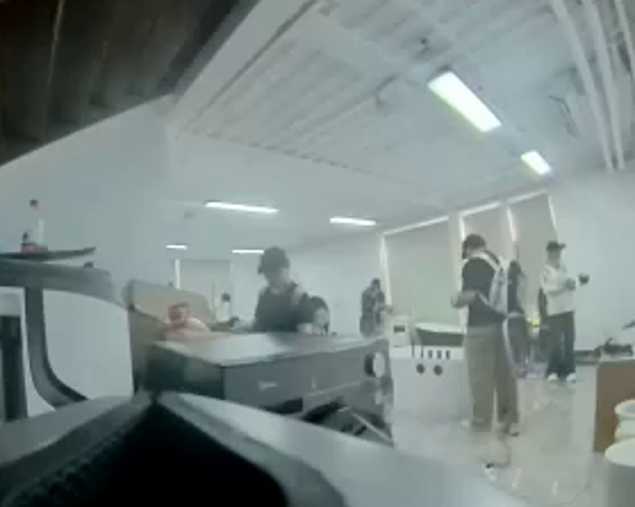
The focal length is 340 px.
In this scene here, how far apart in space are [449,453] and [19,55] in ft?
11.910

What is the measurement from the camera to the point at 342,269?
5.730 metres

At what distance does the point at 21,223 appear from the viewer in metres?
1.356

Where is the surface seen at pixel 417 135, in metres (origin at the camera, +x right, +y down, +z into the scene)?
(1.141, -1.245, 3.870)

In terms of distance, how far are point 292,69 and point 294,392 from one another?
232.8cm

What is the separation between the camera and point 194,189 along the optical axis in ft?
13.953

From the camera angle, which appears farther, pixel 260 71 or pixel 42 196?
pixel 260 71

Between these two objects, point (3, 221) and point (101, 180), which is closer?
point (3, 221)

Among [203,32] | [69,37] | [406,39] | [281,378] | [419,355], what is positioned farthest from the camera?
[419,355]

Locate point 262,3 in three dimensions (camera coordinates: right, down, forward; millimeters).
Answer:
(-168, -1216, 1458)

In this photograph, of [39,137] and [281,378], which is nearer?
[281,378]

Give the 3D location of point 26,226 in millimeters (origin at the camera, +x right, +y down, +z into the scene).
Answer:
(-1530, -129, 1378)

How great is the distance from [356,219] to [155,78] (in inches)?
161.49

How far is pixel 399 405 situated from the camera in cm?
370.7

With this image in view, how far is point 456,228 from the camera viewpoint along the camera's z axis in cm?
551.5

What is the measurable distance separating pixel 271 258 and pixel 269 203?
8.399 ft

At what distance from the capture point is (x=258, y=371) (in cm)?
72.6

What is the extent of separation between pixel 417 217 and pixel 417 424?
3457 millimetres

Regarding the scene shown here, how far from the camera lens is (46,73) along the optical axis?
971 millimetres

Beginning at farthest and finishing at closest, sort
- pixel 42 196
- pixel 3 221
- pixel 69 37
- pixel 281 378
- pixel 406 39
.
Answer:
pixel 406 39
pixel 42 196
pixel 3 221
pixel 69 37
pixel 281 378

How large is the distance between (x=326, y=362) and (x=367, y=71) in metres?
2.151

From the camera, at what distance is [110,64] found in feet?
4.609

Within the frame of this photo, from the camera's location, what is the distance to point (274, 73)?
95.13 inches
